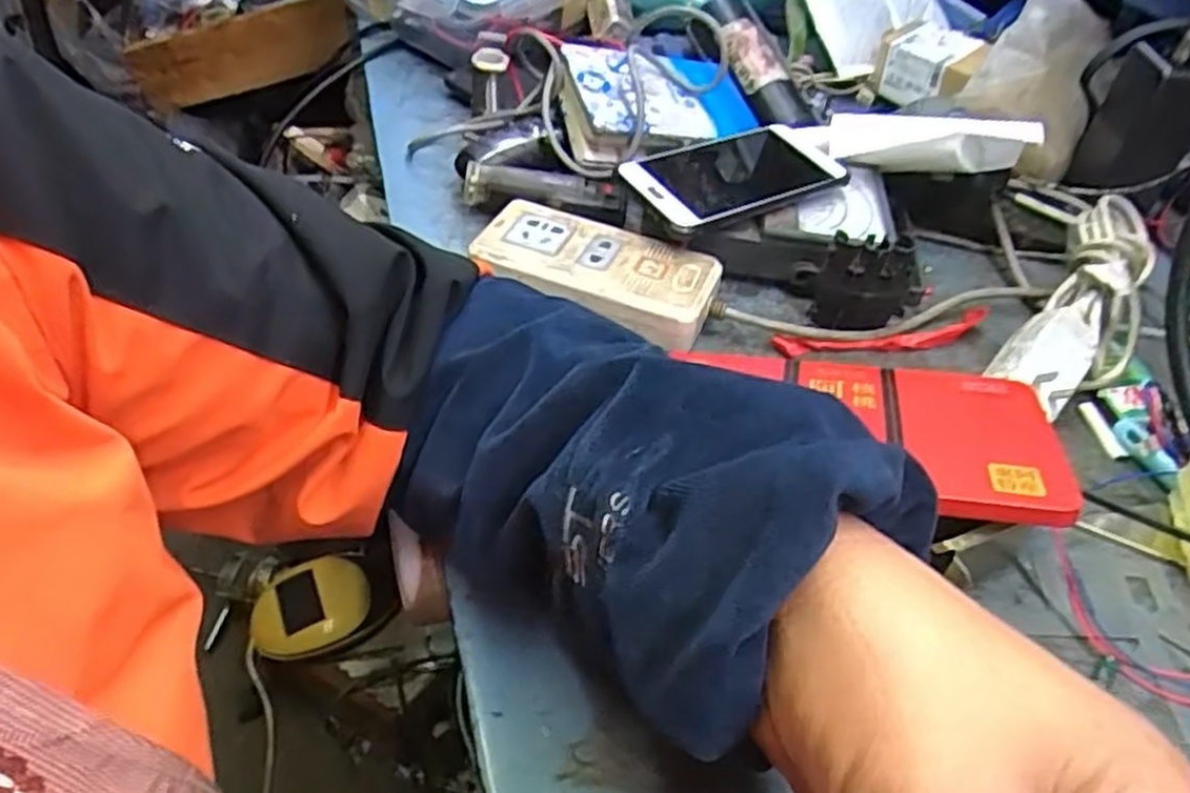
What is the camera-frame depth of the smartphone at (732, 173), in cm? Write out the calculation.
Opposite edges: (618, 168), (846, 175)
Real size across the view ≈ 15.4 cm
Apparent size = √((846 - 618)² + (175 - 168)²) = 228 px
Focal length ≈ 820 px
Depth = focal length × real size / apparent size = 820 × 15.4 / 228 = 55.4 cm
